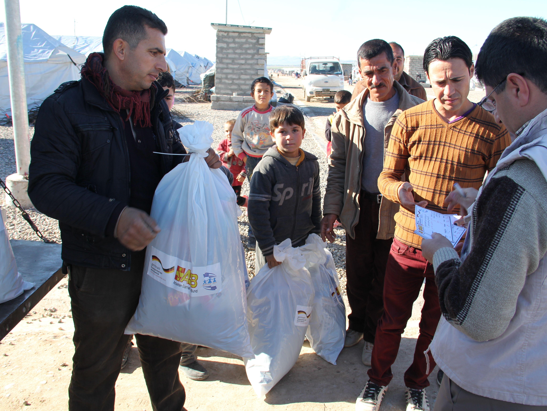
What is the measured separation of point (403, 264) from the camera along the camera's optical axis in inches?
85.4

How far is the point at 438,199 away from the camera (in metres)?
2.06

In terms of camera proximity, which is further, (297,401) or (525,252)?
(297,401)

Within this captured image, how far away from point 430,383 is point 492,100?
189cm

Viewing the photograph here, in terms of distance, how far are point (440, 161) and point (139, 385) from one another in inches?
84.3

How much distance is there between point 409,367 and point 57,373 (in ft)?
7.04

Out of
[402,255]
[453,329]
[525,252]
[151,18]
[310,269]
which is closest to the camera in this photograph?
[525,252]

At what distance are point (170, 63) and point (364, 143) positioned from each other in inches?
1032

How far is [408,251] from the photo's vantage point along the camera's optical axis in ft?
7.06

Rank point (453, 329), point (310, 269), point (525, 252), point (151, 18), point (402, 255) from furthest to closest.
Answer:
1. point (310, 269)
2. point (402, 255)
3. point (151, 18)
4. point (453, 329)
5. point (525, 252)

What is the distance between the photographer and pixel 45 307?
316cm

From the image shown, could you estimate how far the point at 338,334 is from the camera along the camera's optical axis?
2681 millimetres

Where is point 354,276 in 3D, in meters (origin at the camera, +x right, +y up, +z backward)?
(0.58, -0.51, -2.85)

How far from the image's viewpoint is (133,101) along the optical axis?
165 cm

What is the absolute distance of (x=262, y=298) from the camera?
240 cm

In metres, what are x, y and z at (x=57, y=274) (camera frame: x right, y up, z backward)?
(-1.23, -0.39, -2.24)

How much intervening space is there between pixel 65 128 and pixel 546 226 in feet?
5.06

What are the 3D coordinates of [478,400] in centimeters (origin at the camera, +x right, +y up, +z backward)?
(62, -59, -119)

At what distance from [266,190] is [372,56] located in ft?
3.59

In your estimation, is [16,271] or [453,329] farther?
[16,271]

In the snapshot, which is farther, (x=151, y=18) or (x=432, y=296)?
(x=432, y=296)

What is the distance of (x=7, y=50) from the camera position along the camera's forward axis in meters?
4.77

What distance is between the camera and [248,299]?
2428 mm
